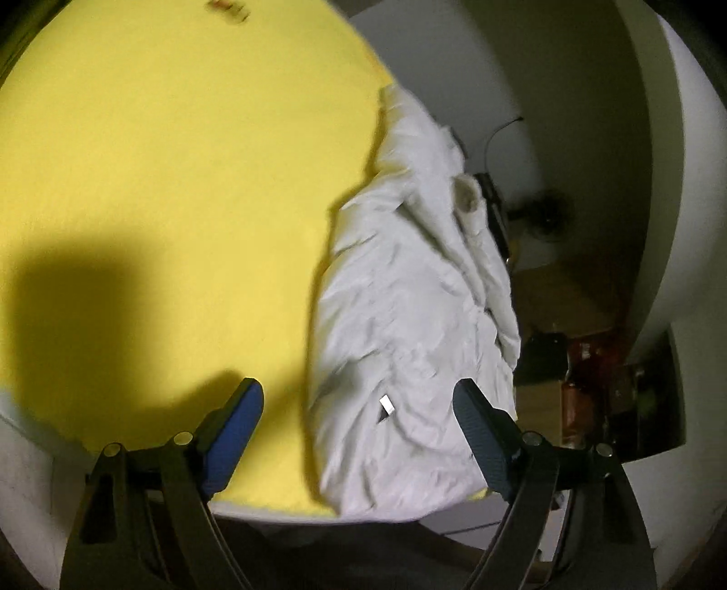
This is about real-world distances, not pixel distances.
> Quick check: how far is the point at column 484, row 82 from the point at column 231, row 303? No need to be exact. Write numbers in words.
Two thousand two millimetres.
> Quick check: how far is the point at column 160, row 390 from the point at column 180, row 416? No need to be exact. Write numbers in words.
Fifteen millimetres.
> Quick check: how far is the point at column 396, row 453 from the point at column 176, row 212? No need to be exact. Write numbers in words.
Two hundred fourteen millimetres.
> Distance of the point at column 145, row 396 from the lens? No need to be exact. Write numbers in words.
Ninety millimetres.
